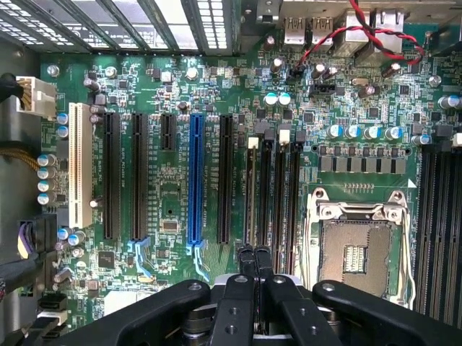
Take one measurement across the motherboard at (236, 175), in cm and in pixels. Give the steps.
True size ≈ 27.4 cm
Endpoints: (39, 188), (421, 163)
Apparent size = √((421 - 39)² + (188 - 163)²) = 383 px
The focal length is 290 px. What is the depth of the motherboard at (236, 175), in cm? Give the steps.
Depth = focal length × true size / apparent size = 290 × 27.4 / 383 = 20.7 cm
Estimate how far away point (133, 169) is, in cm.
20.3
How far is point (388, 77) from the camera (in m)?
0.20
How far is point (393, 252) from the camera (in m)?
0.21
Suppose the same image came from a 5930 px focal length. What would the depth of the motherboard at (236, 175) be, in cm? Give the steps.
Depth = focal length × true size / apparent size = 5930 × 27.4 / 383 = 424.2 cm
